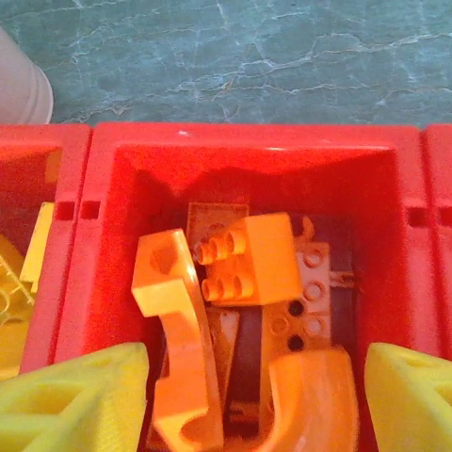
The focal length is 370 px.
Moving straight along its axis, the tool tip reaches the level of the orange legos near <245, 257> after 6.6 centimetres.
Compared with the fingertips, the orange legos near <245, 257> sits off to the side by 0.5 centimetres left.
